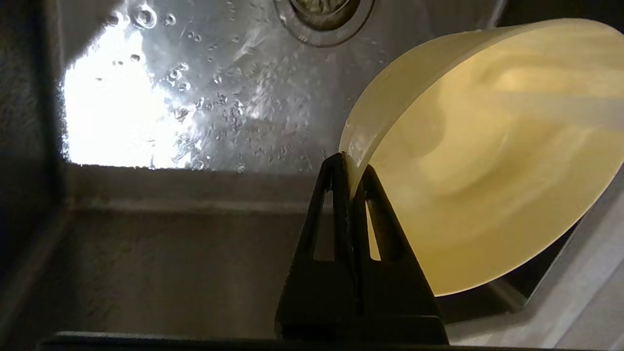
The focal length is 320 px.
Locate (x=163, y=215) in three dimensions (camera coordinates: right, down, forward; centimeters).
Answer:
(-17.0, 4.0, 36.0)

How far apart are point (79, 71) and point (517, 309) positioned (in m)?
0.51

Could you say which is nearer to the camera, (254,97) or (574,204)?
(574,204)

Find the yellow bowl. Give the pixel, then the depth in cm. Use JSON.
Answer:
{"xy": [492, 161], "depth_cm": 16.9}

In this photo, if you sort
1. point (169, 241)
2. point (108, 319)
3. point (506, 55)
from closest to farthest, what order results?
point (506, 55) → point (108, 319) → point (169, 241)

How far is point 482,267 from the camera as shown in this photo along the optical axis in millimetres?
160

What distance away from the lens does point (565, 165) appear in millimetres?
149

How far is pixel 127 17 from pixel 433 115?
11.28 inches

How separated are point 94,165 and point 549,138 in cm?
37.8

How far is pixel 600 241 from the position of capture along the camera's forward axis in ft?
1.08

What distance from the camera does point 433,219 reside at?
6.90 inches

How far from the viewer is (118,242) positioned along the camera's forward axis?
30.9 centimetres

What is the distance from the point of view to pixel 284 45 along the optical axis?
350 mm

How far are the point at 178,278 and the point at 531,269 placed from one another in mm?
374

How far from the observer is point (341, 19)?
361 mm

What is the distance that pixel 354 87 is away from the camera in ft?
1.32

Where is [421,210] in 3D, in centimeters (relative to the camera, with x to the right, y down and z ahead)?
(5.9, 1.7, 17.6)

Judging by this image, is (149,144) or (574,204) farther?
(149,144)

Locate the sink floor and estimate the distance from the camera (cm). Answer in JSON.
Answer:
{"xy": [195, 88], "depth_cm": 33.4}
